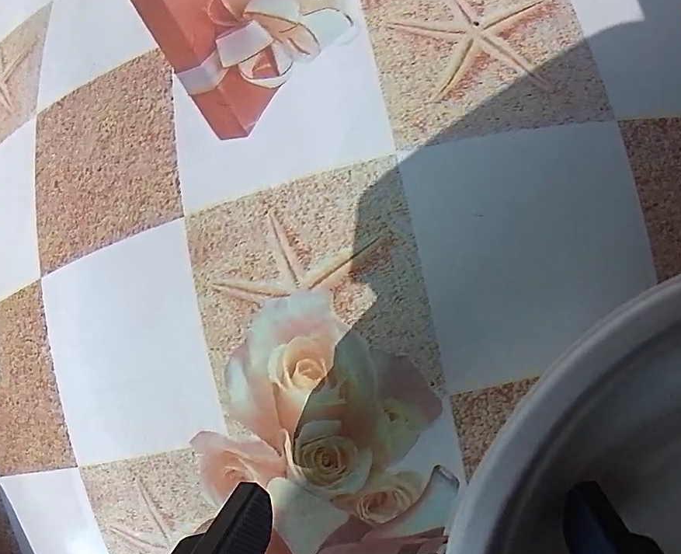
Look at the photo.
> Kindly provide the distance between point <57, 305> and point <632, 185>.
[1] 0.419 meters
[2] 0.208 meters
[2]
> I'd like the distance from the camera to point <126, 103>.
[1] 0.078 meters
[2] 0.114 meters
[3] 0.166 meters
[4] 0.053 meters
[3]
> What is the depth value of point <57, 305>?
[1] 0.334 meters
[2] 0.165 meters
[2]
